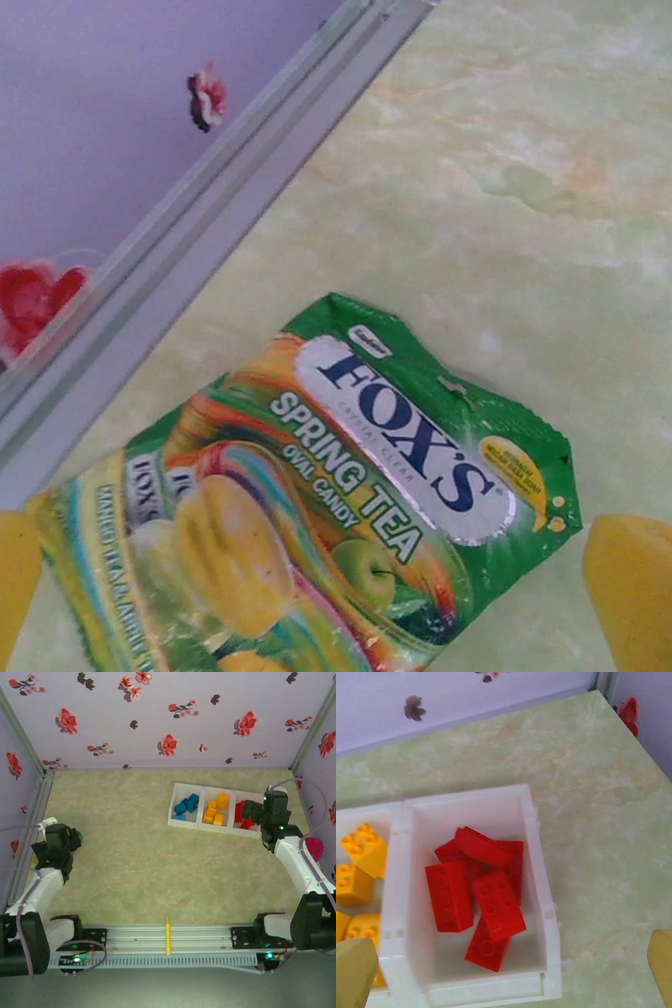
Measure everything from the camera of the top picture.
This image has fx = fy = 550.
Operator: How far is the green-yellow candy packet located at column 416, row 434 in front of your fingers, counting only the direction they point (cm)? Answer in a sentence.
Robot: The approach-axis offset between the TCP and the green-yellow candy packet located at column 416, row 434 is 8.8 centimetres.
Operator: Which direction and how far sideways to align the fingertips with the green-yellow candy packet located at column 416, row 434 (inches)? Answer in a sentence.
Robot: The off-center distance of the green-yellow candy packet located at column 416, row 434 from the gripper centerline is 1.5 inches right.
